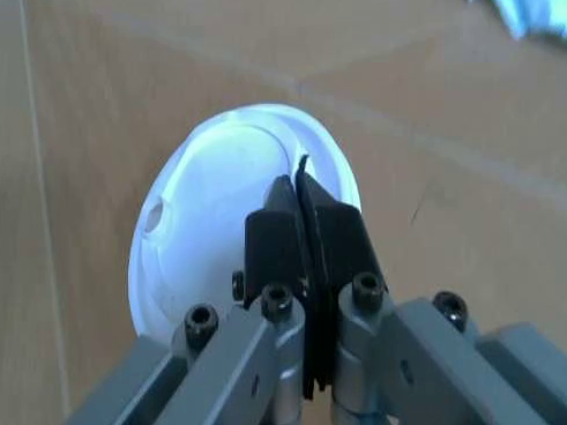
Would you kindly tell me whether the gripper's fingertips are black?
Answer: Yes, they are black.
With the floor at pixel (x=87, y=203) as zero, what's the depth of pixel (x=434, y=45)? I need it in mm.
Answer: 89 millimetres.
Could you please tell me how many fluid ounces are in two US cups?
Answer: There are 16 US fluid ounces in two US cups.
what is distance of pixel (x=0, y=67) to the camera
I need it in mm.
Answer: 215 millimetres.
Find how much deeper pixel (x=390, y=142) is than pixel (x=395, y=350) in this image. I need it in mm.
Answer: 142 millimetres.
What is the depth value of pixel (x=101, y=181)? I need it in mm.
Answer: 189 millimetres.
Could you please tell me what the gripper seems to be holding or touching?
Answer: Possibly a white plastic lid
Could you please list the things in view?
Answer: I can see a grey and black gripper, a round white lid-like object, a brown tiled surface and part of a light-blue item in the top right corner.
